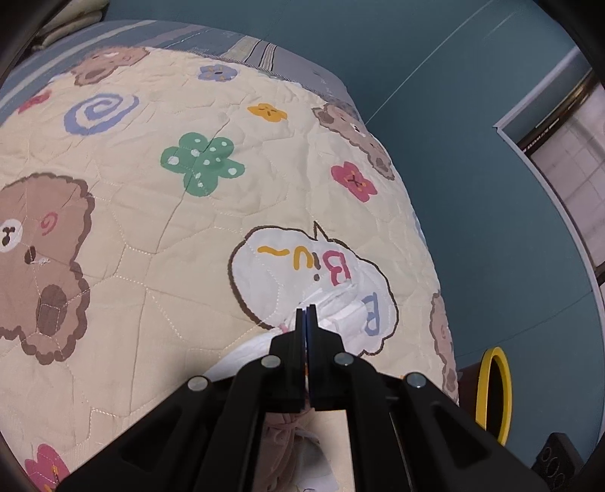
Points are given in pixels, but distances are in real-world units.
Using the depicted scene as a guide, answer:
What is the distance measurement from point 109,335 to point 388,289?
0.951ft

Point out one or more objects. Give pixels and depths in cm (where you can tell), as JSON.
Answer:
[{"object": "yellow-rimmed bin", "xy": [495, 394]}, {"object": "quilt", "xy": [151, 235], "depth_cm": 16.6}, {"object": "tissue wad", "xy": [340, 314], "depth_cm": 18.8}]

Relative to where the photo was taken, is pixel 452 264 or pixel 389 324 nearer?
pixel 389 324

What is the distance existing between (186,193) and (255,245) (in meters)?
0.086

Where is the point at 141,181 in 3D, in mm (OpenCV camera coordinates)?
(-158, -75, 178)

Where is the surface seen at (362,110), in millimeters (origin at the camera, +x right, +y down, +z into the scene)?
(403, -993, 1306)

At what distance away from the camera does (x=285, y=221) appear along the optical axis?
0.804 feet

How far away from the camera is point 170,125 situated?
0.722 feet

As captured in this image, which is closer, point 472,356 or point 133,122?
point 133,122

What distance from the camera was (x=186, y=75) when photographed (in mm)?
275

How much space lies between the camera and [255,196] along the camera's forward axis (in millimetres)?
239

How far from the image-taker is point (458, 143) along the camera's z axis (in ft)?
2.376

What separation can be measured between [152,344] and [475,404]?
1.520ft

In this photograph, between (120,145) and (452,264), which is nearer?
(120,145)

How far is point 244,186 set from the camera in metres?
0.238

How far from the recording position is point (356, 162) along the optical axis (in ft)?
1.220

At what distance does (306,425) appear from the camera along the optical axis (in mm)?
157

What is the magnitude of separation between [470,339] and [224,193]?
764 mm
